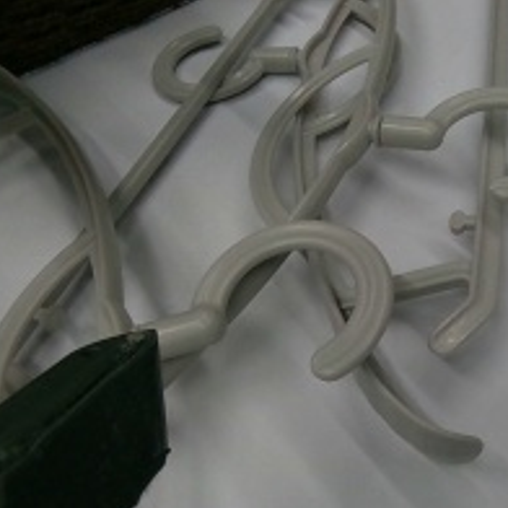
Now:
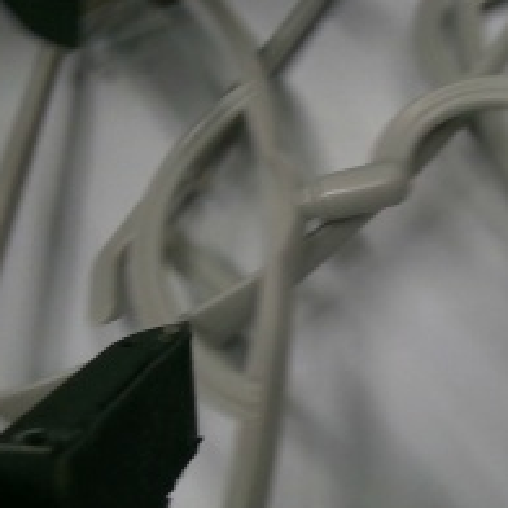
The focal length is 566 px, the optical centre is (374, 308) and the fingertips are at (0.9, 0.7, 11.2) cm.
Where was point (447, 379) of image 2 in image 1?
[273, 493]
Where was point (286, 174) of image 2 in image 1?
[117, 321]
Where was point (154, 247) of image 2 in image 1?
out of view
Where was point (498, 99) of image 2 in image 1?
[302, 243]
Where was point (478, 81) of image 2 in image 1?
[285, 228]
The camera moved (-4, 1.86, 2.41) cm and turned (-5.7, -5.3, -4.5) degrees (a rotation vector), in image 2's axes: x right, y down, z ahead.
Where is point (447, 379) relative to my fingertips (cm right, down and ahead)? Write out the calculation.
Same point in image 1: (273, 493)
Lens distortion: small
Corrected for the turn = (273, 493) rotated by (5.7, 5.3, 4.5) degrees = (317, 424)
Shift in x = 317 - 447 = -130 px
Pixels from centre = 317 - 374 = -57 px
Depth = (focal length × move right - pixels from centre × move ahead) / shift = (566 × (-4) - (-57) × 2.41) / (-130) = (-2264 - (-137.37)) / (-130) = -2126.63 / (-130) = 16.4 cm
Right of the camera = (x - centre x) × depth / focal length = (447 - 374) × 16.4 / 566 = 2.1 cm
Down from the camera = (y - centre y) × depth / focal length = (379 - 308) × 16.4 / 566 = 2.1 cm
Offset = (right, down, depth) - fingertips = (2.1, 2.1, 16.4) - (0.9, 0.7, 11.2) = (1.2, 1.4, 5.2) cm
Between the fingers? no
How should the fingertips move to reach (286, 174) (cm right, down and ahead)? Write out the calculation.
Same point in image 1: (117, 321)
Lens distortion: small
Corrected for the turn = (117, 321) rotated by (5.7, 5.3, 4.5) degrees = (179, 248)
Shift in x = 179 - 286 = -107 px
Pixels from centre = 179 - 374 = -195 px
Depth = (focal length × move right - pixels from centre × move ahead) / shift = (566 × (-4) - (-195) × 2.41) / (-107) = (-2264 - (-469.95)) / (-107) = -1794.05 / (-107) = 16.8 cm
Right of the camera = (x - centre x) × depth / focal length = (286 - 374) × 16.8 / 566 = -2.6 cm
Down from the camera = (y - centre y) × depth / focal length = (174 - 308) × 16.8 / 566 = -4.0 cm
Offset = (right, down, depth) - fingertips = (-2.6, -4.0, 16.8) - (0.9, 0.7, 11.2) = (-3.5, -4.7, 5.6) cm
Between the fingers? no
